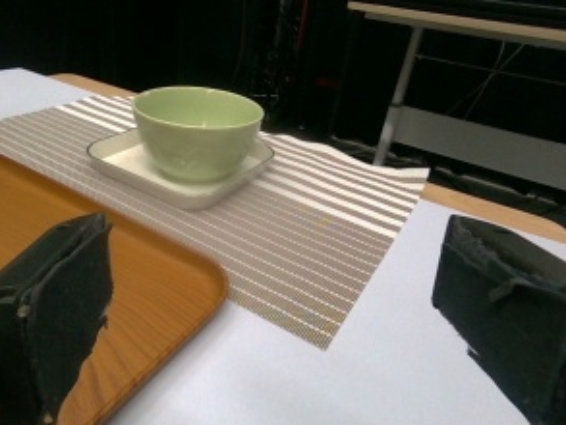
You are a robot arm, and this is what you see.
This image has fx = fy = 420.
### What's the camera's distance to pixel (456, 176)?
2076 millimeters

### What's the camera's distance to pixel (402, 418)?
217 millimeters

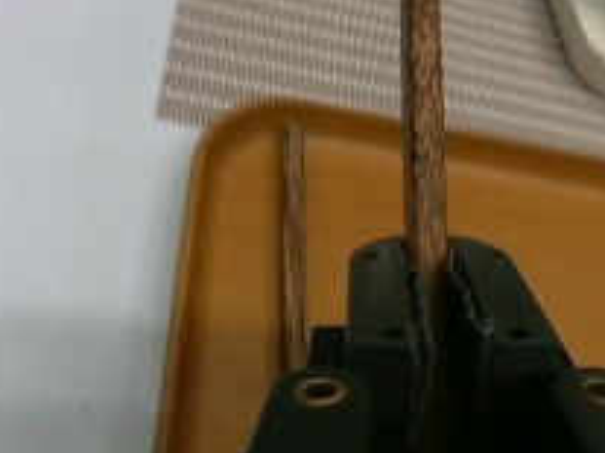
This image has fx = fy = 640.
### What's the camera's distance to pixel (176, 393)?
148 millimeters

### What's the camera's distance to pixel (89, 115)?
205 millimeters

